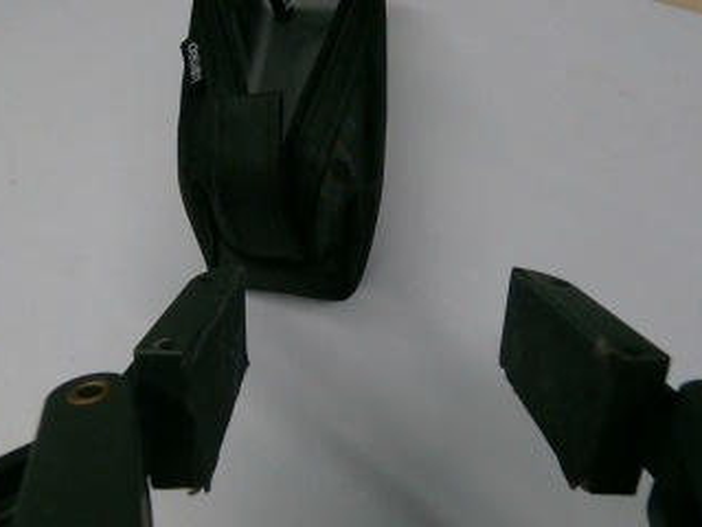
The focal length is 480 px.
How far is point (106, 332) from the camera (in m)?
0.176
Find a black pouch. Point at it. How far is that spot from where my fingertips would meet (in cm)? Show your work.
Where the fingertips would meet: pixel (366, 291), depth ≈ 11.2 cm
Black pouch: pixel (288, 214), depth ≈ 13.7 cm
Forward = object depth − fingertip depth = 13.7 − 11.2 = 2.5 cm
Right of the fingertips ≈ -2.0 cm
Down from the fingertips ≈ -2.1 cm
Straight-line distance = √(forward² + right² + down²) = √(2.5² + (-2.0)² + (-2.1)²) = 3.8 cm
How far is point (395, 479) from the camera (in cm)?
14.5
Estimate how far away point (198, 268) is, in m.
0.189
